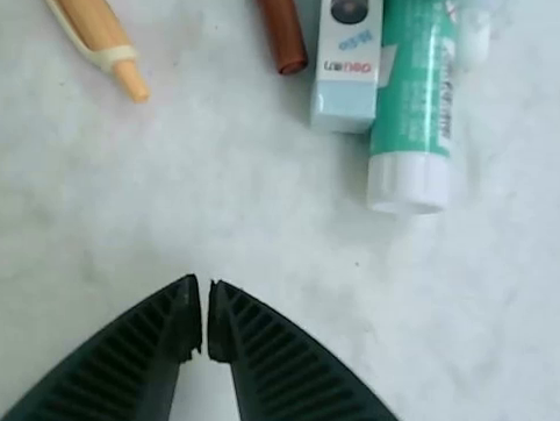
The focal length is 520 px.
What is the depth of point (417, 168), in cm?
11.8
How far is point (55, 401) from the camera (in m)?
0.09
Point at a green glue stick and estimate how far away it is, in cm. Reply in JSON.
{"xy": [418, 111], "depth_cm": 12.0}
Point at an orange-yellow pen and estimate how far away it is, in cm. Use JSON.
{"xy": [81, 6], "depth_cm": 13.3}
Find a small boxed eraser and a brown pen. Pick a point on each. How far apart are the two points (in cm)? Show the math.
Small boxed eraser: pixel (349, 47), depth ≈ 12.5 cm
Brown pen: pixel (275, 12), depth ≈ 13.5 cm
Offset in the image plane ≈ 2.1 cm
Depth offset = 13.5 - 12.5 = 1.0 cm
Straight-line distance = sqrt(offset in the image plane^2 + depth offset^2) = sqrt(2.1^2 + 1.0^2) = 2.3 cm
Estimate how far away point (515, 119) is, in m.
0.14
